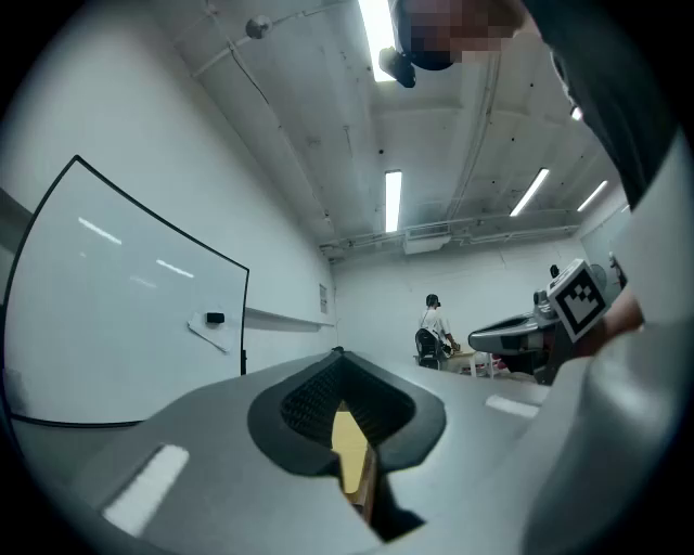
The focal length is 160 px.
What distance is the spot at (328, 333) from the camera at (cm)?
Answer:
about 347.6 centimeters
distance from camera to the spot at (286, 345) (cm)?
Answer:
about 198.3 centimeters
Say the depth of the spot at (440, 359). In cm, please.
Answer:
about 187.0 centimeters
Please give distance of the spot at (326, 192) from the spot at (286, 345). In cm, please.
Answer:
about 246.8 centimeters
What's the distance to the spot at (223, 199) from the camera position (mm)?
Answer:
about 1126 millimeters
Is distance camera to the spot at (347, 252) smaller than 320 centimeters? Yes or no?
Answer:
no
